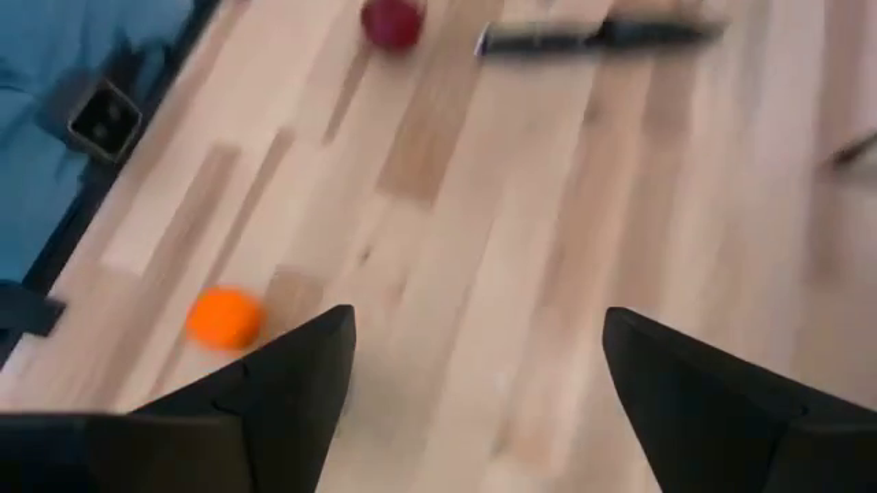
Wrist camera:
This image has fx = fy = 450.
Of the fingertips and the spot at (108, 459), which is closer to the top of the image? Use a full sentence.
The fingertips are closer to the top edge than the spot at (108, 459).

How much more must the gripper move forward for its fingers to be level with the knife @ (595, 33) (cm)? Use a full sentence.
The fingertips would draw even with the knife @ (595, 33) after a forward move of 29.9 centimeters.

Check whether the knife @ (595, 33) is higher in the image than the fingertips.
Yes.

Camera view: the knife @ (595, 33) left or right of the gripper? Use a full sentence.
Horizontally, the knife @ (595, 33) is offset from the gripper to the right.

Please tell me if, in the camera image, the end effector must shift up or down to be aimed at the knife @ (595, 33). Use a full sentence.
In the wrist camera image, pointing straight at the knife @ (595, 33) requires the gripper to move up.

